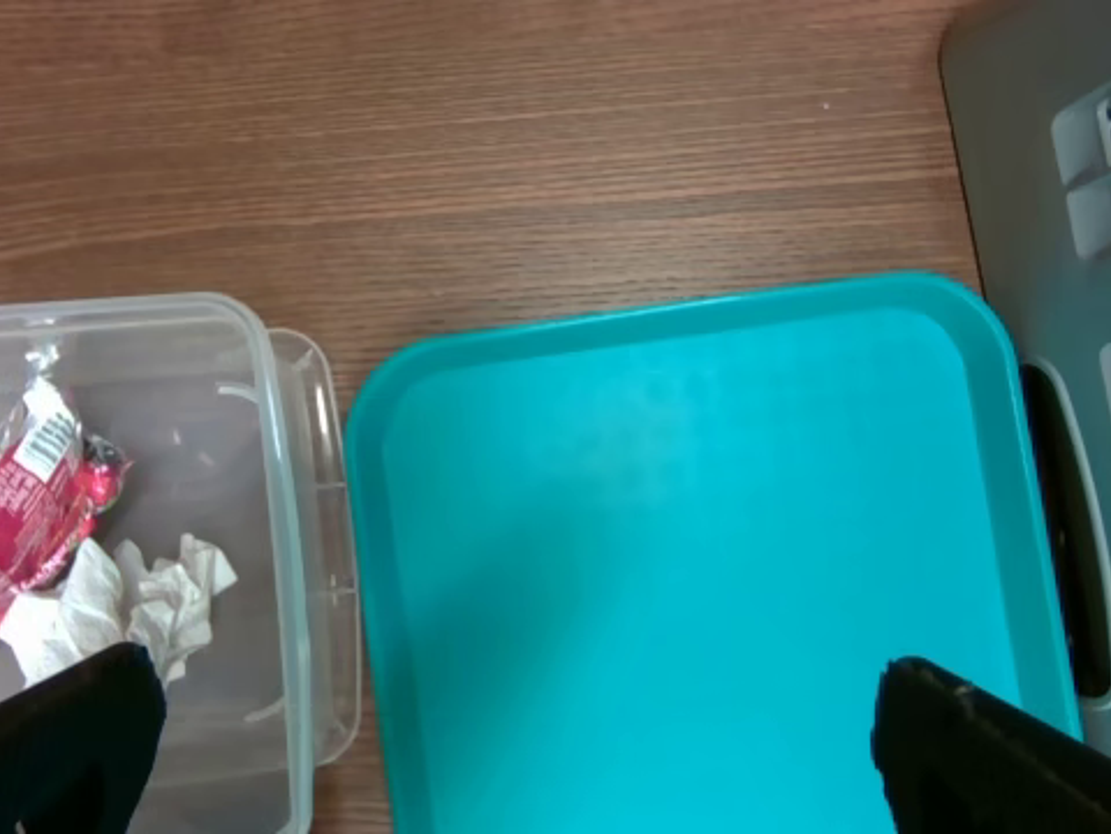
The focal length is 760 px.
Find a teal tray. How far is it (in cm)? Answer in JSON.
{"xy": [695, 496], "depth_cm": 34.3}
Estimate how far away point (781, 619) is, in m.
0.341
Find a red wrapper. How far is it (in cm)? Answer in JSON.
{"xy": [5, 524], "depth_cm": 29.8}
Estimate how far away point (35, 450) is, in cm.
30.0
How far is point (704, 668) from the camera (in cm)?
33.8
